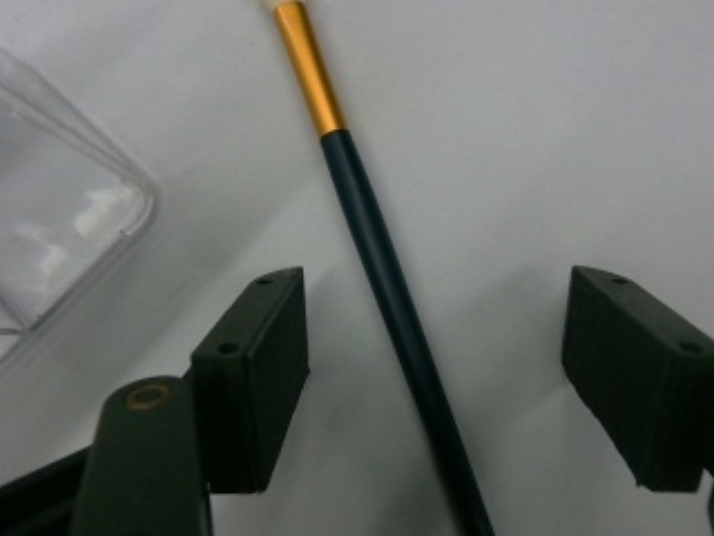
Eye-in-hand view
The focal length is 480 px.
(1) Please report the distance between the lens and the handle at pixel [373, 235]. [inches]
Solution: 4.3 inches.
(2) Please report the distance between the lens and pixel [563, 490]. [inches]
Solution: 3.9 inches.
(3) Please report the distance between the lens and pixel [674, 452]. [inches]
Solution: 2.4 inches.
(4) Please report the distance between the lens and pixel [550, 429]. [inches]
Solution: 4.0 inches.
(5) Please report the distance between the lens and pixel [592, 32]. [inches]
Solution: 4.5 inches.
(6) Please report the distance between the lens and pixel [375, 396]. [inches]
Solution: 4.2 inches.
